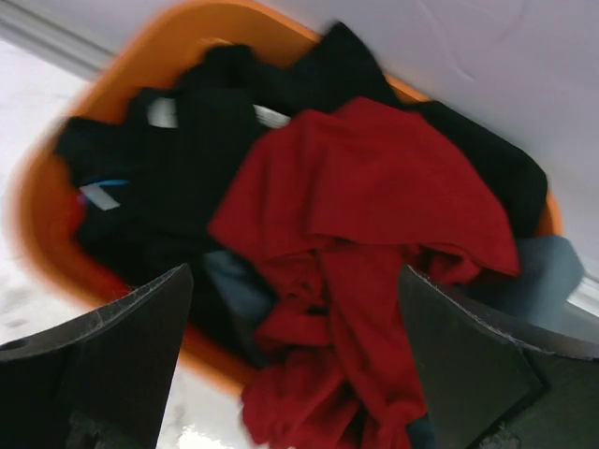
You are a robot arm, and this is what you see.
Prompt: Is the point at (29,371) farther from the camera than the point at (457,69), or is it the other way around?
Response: The point at (457,69).

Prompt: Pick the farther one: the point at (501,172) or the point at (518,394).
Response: The point at (501,172).

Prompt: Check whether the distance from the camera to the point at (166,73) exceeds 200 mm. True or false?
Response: True.

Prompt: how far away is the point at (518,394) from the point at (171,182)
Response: Roughly 254 mm.

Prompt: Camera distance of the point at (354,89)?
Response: Roughly 285 mm.

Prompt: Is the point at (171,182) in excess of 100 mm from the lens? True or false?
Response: True.

